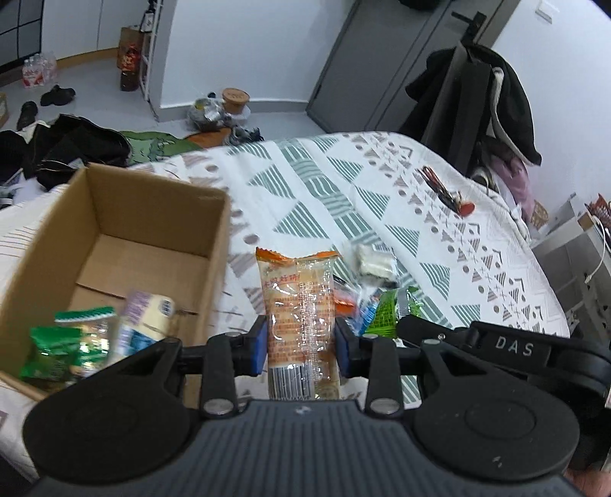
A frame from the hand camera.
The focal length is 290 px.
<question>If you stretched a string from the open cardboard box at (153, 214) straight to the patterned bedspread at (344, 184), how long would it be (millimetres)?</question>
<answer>Just about 302 millimetres.</answer>
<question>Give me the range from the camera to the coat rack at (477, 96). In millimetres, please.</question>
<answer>Estimated at 535 millimetres.</answer>
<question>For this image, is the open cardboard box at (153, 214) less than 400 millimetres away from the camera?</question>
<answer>yes</answer>
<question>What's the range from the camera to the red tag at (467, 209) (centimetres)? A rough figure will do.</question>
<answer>53 centimetres, roughly.</answer>
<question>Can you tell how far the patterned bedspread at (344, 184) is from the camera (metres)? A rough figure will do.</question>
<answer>It's roughly 0.45 metres from the lens.</answer>
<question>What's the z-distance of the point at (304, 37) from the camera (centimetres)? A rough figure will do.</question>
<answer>Approximately 111 centimetres.</answer>
